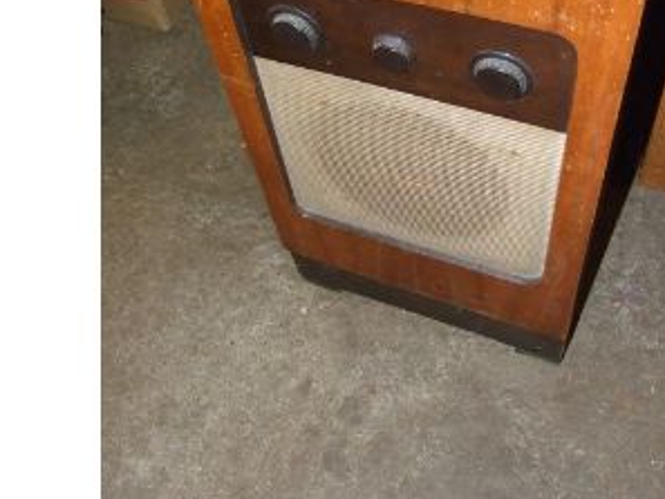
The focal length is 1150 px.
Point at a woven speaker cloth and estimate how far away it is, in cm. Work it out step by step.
Pixel: (415, 168)
Opposite edges: (265, 101), (549, 222)
Span in the image = sqrt((549 - 265)^2 + (222 - 101)^2) = 309 px
Physical span ≈ 37.8 cm
Distance from the camera = focal length * physical span / span in the image = 1150 * 37.8 / 309 = 140.7 cm
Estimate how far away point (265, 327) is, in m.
1.851
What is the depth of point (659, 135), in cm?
190.2
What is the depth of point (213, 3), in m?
1.293
